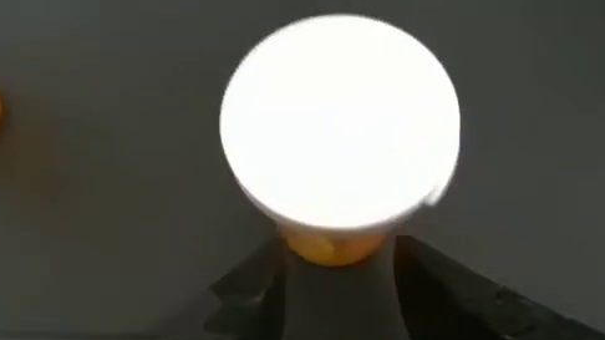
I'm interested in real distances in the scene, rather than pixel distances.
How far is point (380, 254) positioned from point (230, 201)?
0.056 m

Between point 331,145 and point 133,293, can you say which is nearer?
point 331,145

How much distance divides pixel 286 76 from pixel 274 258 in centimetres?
3.9

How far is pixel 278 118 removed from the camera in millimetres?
76

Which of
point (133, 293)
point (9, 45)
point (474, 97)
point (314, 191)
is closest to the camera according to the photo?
point (314, 191)

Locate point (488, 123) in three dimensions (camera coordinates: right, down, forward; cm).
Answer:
(7.0, -1.7, 15.1)

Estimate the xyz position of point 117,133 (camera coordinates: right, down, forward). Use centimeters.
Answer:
(-7.2, -1.4, 15.7)

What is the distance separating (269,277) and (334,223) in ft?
0.059

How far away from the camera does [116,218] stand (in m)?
0.144

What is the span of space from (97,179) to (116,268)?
1.39 inches

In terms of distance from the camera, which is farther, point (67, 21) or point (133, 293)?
point (67, 21)

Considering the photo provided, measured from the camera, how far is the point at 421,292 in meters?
0.085

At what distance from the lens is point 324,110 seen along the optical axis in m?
0.077

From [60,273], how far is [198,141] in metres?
0.067

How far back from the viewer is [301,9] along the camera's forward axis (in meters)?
0.176

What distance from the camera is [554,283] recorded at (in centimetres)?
12.9

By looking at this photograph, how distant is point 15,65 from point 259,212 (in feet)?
0.417

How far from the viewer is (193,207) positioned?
0.144 meters

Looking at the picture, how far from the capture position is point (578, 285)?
0.420 feet

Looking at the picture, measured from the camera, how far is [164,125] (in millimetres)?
158

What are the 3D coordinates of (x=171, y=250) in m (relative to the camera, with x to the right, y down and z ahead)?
(-0.046, 0.028, 0.139)

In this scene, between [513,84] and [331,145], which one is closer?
[331,145]

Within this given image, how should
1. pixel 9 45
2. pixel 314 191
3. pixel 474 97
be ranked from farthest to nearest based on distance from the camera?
pixel 9 45
pixel 474 97
pixel 314 191
